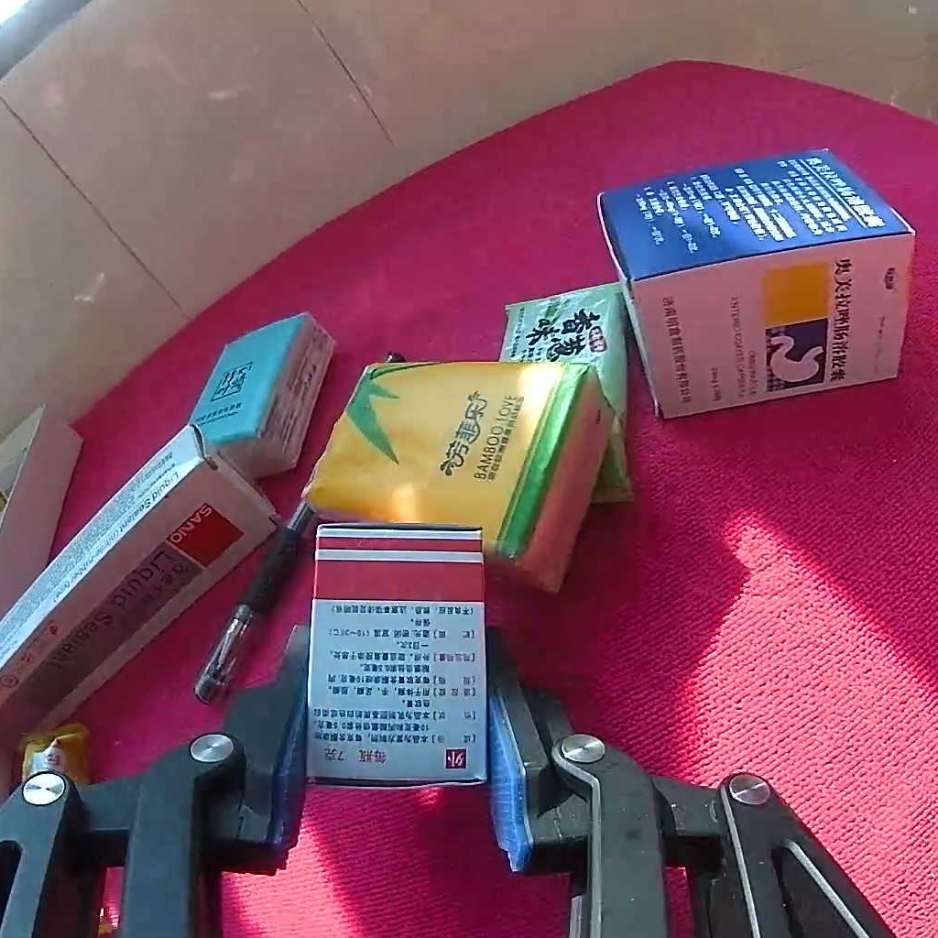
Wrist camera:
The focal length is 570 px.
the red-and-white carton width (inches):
1.3
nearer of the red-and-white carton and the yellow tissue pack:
red-and-white carton
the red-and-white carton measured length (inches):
1.9
